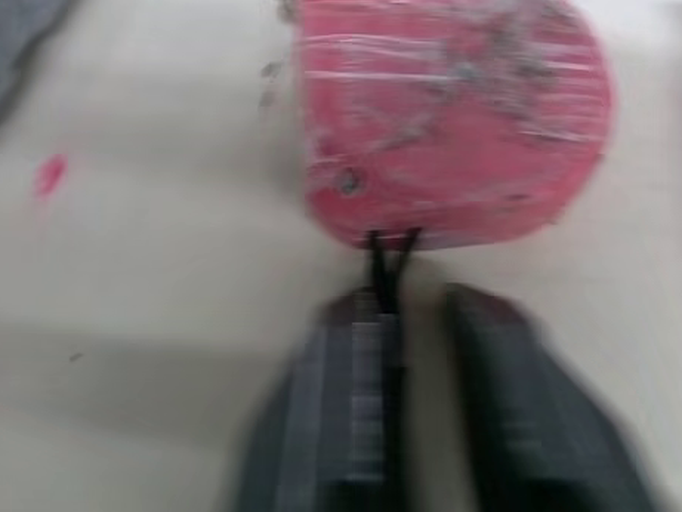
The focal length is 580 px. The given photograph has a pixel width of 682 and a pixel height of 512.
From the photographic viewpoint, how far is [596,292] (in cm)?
10.4

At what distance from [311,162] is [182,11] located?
2.70 inches

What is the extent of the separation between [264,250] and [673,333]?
0.076 meters

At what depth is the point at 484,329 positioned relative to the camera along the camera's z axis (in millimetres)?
77

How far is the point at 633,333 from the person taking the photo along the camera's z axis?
0.332 ft

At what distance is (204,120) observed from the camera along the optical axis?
0.126 meters

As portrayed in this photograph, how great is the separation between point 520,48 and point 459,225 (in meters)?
0.036

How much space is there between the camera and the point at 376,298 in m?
0.095

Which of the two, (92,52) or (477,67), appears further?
(92,52)

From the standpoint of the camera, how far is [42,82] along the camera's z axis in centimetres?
12.9

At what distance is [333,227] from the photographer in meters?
0.099

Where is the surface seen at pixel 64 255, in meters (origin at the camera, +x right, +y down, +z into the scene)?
(-0.052, 0.000, 0.111)

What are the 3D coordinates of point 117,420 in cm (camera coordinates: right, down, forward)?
(-3.8, 2.8, 9.8)

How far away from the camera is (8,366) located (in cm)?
10.1

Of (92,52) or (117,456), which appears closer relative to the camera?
(117,456)

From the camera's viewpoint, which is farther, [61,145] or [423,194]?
[61,145]

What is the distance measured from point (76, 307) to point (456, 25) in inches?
3.42

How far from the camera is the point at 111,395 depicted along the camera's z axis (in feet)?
0.329

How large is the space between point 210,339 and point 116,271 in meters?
0.024

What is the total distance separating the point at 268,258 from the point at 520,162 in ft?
0.157

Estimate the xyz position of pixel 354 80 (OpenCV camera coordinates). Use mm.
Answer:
(2, -31, 103)
